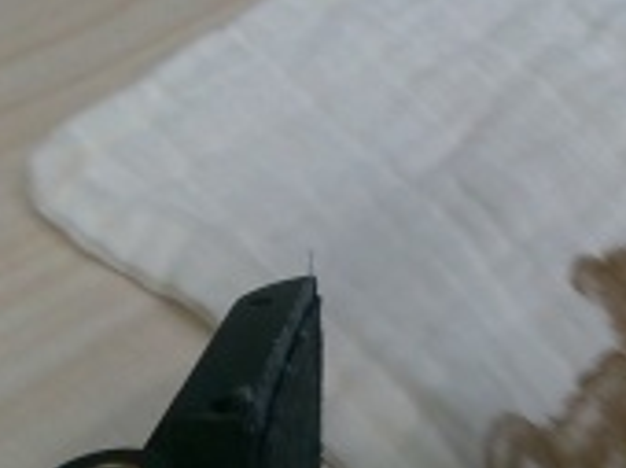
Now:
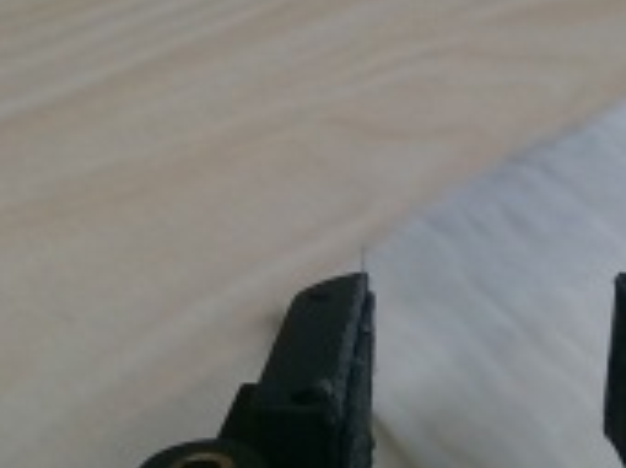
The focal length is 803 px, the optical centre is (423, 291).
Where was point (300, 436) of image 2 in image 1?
on the gripper
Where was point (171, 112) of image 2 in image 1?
hidden
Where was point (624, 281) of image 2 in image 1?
on the gripper
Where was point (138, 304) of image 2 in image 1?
out of view
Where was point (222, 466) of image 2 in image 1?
on the gripper
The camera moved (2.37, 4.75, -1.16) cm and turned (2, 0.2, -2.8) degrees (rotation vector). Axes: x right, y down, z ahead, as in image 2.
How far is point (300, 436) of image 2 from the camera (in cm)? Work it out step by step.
In image 1: it moves with the camera, so can't triangulate
Estimated depth ≈ 7.4 cm
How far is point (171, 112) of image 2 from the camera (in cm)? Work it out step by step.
In image 1: hidden, so can't triangulate
Estimated depth ≈ 17.3 cm
